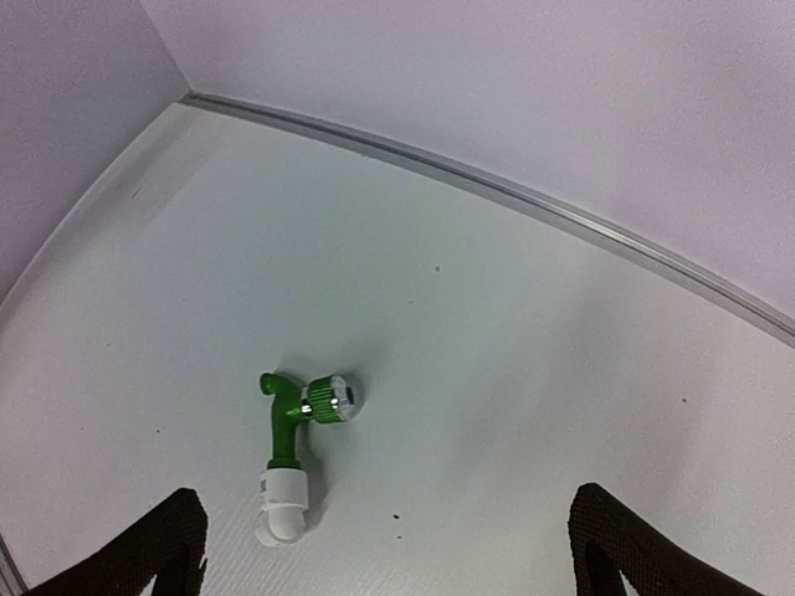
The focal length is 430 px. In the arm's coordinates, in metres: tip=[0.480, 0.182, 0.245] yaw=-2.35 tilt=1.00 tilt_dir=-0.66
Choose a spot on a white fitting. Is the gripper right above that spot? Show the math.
White fitting: pixel (280, 527)
Where the gripper would land: (448, 520)
Gap right in the picture ≈ -0.130 m
Gap up in the picture ≈ -0.008 m
Picture right, in the arm's axes = (cos(yaw), sin(yaw)) = (cos(-2.35), sin(-2.35)) = (-0.703, -0.711)
Picture up, in the arm's axes = (-sin(yaw), cos(yaw)) = (0.711, -0.703)
Move = gap right · picture right + gap up · picture up = -0.130 · (-0.703, -0.711) + (-0.008) · (0.711, -0.703) = (0.086, 0.098) m
Goal = tip + move = (0.480, 0.182) + (0.086, 0.098) = (0.566, 0.280) m
Distance to move = √(0.086² + 0.098²) = 0.130 m
Lined up (within 0.02 m)? 0.130 ≥ 0.02, so no
